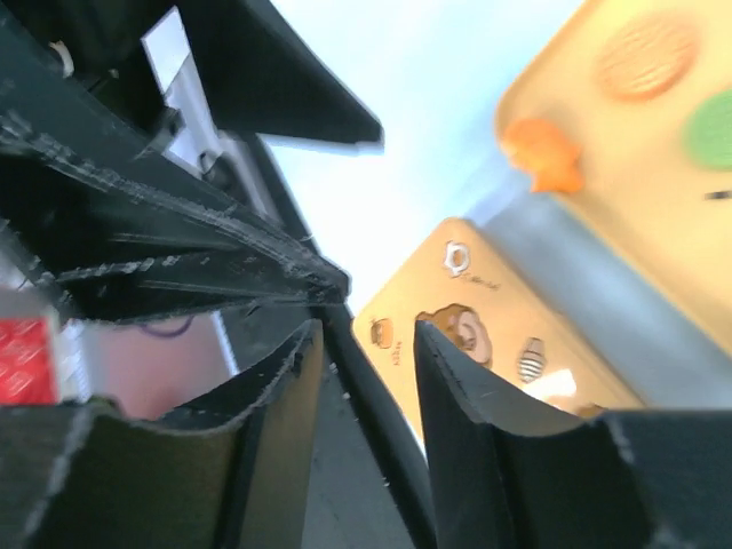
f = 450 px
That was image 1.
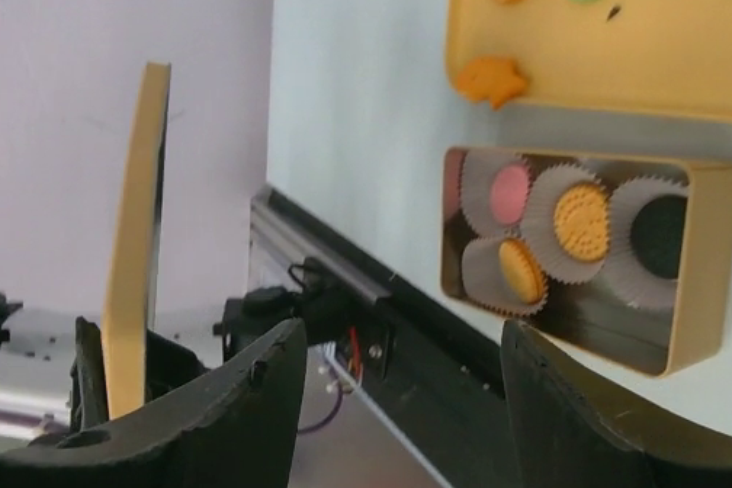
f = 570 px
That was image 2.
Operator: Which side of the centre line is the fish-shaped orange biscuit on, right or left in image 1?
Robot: right
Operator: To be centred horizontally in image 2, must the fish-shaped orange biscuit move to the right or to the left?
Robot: left
